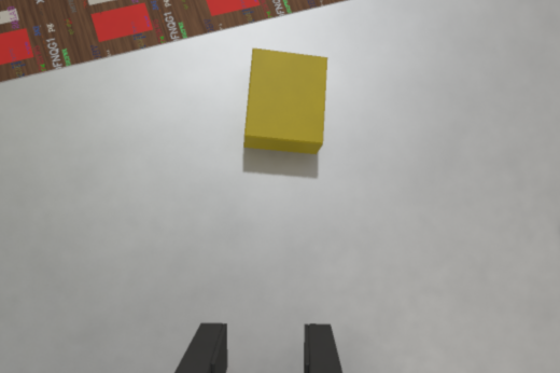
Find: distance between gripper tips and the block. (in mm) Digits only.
162
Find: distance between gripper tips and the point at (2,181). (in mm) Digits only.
210
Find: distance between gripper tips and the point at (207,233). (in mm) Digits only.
139
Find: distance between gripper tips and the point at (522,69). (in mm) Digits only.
292
